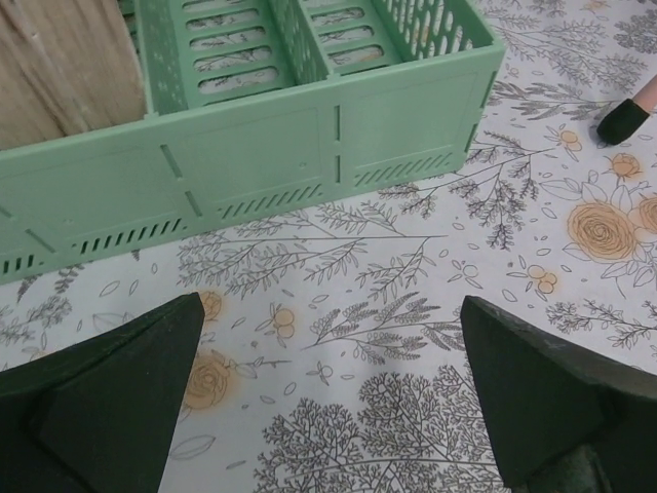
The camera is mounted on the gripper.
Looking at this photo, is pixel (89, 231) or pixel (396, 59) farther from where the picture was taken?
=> Pixel (396, 59)
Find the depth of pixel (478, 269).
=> About 24.7 centimetres
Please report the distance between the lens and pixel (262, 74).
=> About 32.4 centimetres
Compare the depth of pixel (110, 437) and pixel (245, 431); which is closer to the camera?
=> Pixel (110, 437)
